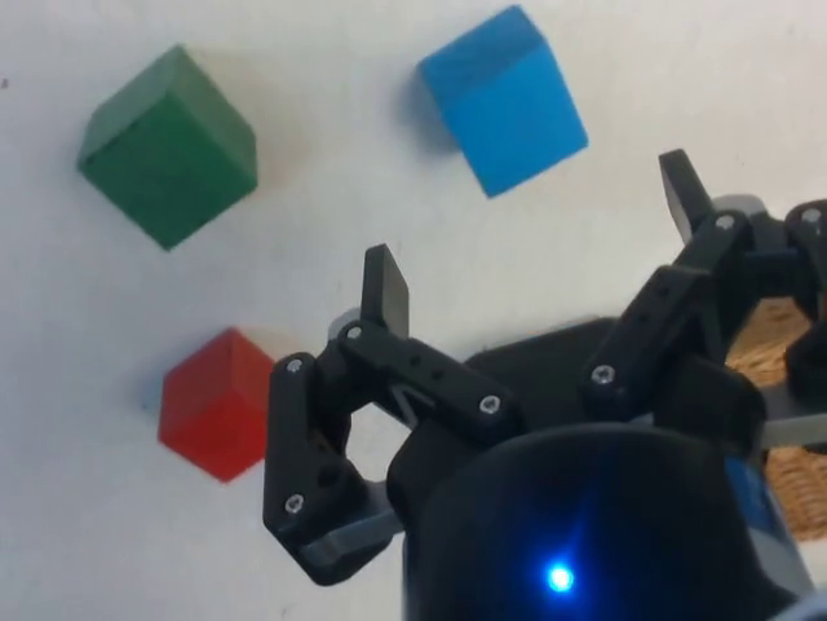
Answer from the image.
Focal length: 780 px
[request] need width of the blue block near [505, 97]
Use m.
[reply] 0.049 m
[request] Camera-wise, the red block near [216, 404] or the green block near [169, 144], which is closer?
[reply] the green block
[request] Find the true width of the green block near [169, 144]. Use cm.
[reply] 6.5 cm
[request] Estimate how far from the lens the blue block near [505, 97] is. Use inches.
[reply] 12.4 in
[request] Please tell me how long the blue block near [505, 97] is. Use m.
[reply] 0.069 m
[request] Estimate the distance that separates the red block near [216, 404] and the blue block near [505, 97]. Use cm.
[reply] 19.8 cm
